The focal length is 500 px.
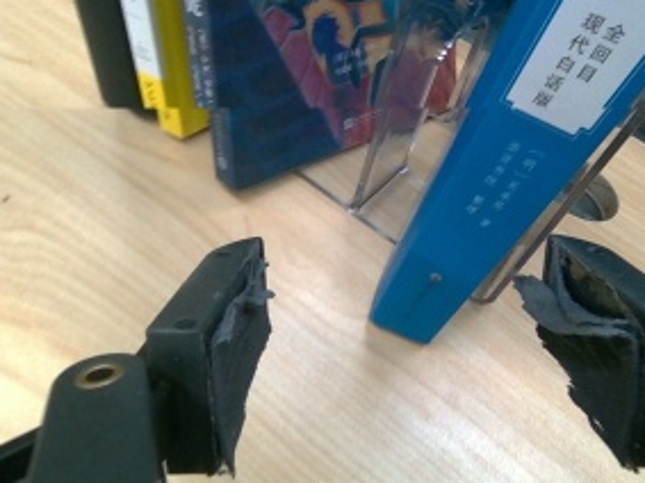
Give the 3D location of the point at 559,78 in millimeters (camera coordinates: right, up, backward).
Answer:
(54, 37, -108)

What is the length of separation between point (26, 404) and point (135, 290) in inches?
2.13

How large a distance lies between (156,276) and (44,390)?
57mm

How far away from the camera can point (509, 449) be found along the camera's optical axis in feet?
0.63

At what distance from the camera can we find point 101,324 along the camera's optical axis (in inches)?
7.92

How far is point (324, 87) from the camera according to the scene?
239 millimetres

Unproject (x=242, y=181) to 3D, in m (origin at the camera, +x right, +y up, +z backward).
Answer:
(-0.038, 0.029, -0.243)

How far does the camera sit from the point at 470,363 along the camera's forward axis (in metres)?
0.21

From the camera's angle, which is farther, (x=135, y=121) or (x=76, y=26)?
(x=76, y=26)

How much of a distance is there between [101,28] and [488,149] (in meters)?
0.19

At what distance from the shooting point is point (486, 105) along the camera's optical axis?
0.392 feet

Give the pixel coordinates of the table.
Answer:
[388, 393]

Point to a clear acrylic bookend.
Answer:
(418, 99)

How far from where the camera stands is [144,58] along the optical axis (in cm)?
23.2

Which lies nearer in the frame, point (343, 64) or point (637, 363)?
point (637, 363)

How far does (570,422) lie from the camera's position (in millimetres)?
200

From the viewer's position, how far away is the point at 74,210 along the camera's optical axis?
23.1cm

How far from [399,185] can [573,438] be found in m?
0.14

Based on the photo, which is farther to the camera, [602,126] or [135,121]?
[135,121]
